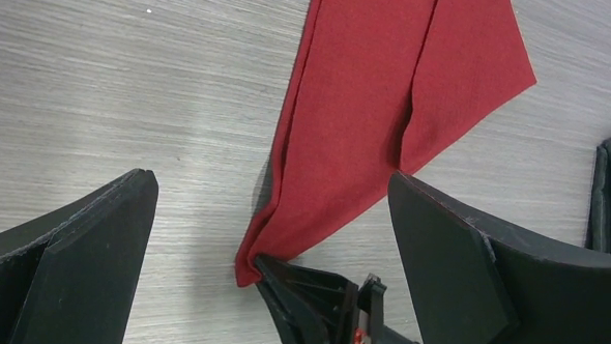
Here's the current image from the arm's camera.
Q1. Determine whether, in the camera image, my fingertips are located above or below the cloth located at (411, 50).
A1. below

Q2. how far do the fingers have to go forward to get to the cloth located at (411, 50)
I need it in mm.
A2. 254 mm

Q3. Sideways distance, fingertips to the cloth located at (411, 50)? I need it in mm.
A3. 143 mm right

